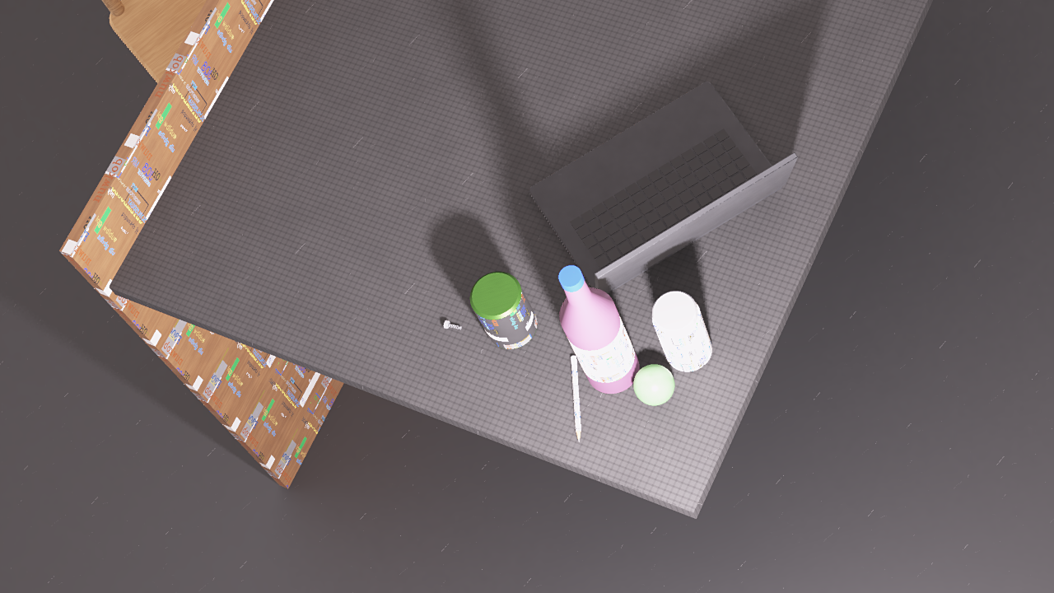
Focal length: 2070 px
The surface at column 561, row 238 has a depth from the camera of 2.99 meters.
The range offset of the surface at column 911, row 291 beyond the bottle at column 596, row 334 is 1.09 meters.
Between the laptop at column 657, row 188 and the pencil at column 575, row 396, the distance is 0.34 meters.
